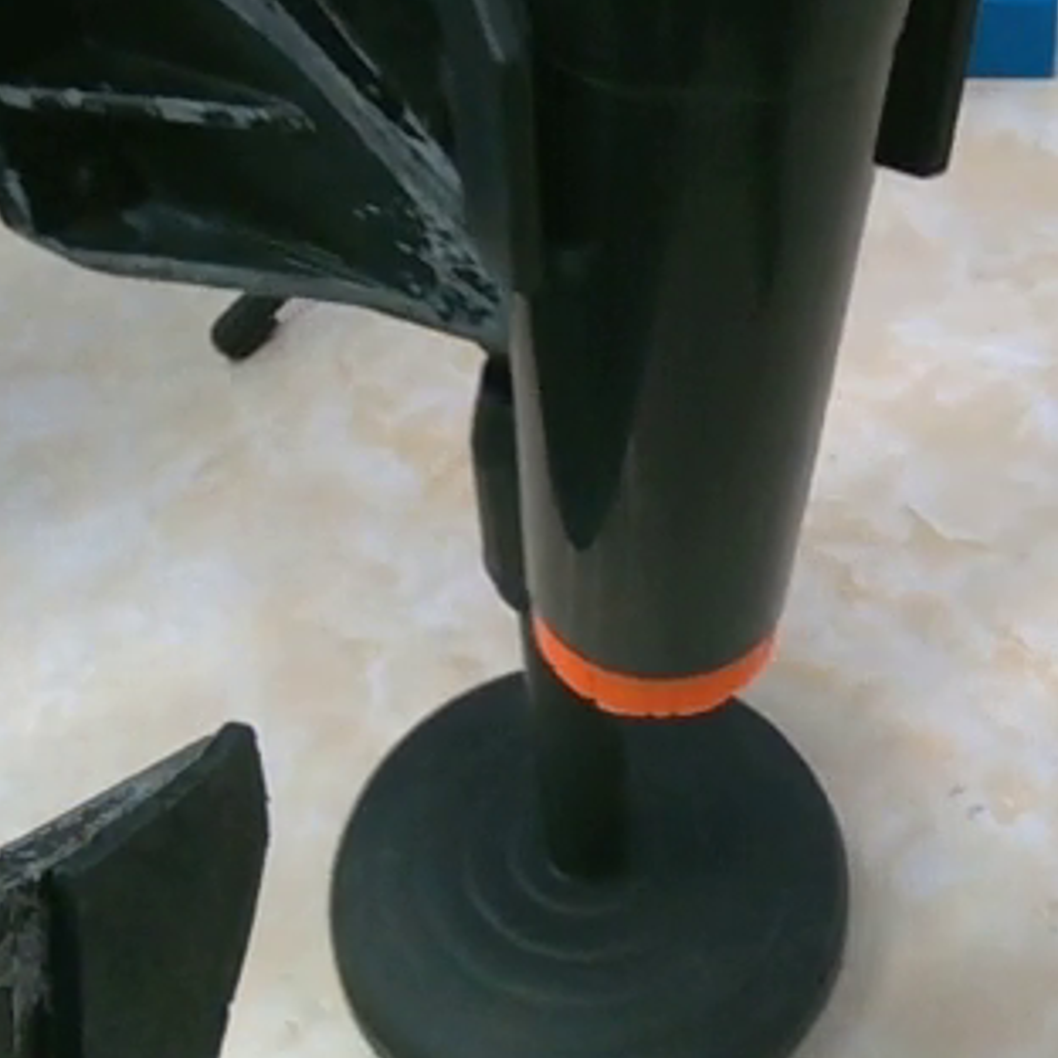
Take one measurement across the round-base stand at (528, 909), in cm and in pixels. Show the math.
Actual size ≈ 10.8 cm
Edge pixels: (332, 885), (840, 949)
Size in pixels = √((840 − 332)² + (949 − 885)²) = 512 px
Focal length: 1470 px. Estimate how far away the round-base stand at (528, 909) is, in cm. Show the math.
Depth = focal length × actual size / size in pixels = 1470 × 10.8 / 512 = 31.0 cm
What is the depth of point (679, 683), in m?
0.185
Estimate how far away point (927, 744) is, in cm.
35.6
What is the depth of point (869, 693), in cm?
36.7
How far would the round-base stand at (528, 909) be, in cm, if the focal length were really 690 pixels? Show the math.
Depth = focal length × actual size / size in pixels = 690 × 10.8 / 512 = 14.6 cm
